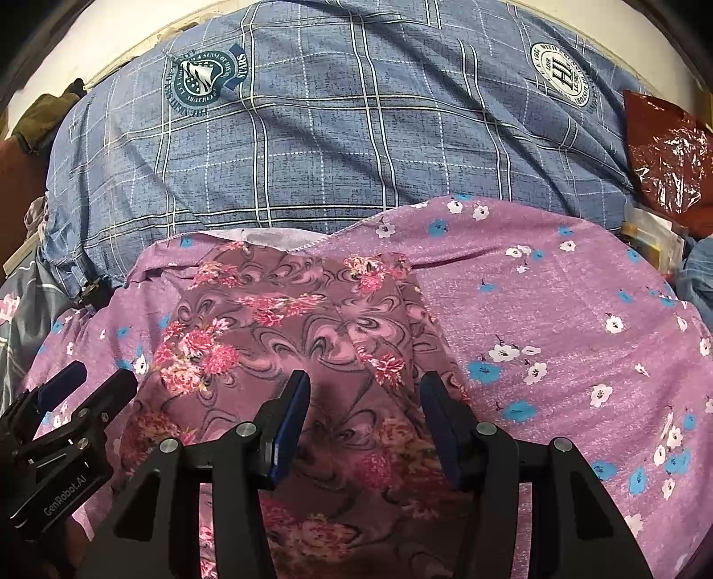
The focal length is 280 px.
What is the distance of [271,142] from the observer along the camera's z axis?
0.922 ft

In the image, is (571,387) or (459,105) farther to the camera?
(459,105)

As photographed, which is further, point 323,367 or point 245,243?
point 245,243

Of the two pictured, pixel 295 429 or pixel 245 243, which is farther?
pixel 245 243

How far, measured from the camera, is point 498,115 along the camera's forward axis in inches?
9.92

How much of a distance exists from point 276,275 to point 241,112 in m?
0.230

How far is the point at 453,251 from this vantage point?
28.9 centimetres

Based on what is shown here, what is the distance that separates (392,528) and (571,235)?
37.5 centimetres

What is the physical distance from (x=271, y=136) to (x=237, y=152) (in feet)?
0.159

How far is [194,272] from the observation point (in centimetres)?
28.4

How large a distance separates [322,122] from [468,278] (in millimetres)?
243

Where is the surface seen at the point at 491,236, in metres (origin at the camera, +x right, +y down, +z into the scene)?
(0.156, -0.079, 0.289)

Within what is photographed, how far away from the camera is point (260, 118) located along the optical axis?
26.5cm

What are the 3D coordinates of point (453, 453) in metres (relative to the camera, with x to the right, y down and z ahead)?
(0.027, 0.043, 0.067)

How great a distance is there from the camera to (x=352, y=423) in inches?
5.05

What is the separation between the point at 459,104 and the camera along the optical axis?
259 millimetres

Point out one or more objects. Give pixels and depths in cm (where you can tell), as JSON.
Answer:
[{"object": "dark-floral garment", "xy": [302, 339], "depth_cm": 17.1}, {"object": "blue plaid quilt", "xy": [338, 133], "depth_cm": 27.4}, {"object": "crinkled red plastic bag", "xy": [663, 156]}]

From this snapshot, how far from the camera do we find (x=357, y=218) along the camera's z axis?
1.037 ft
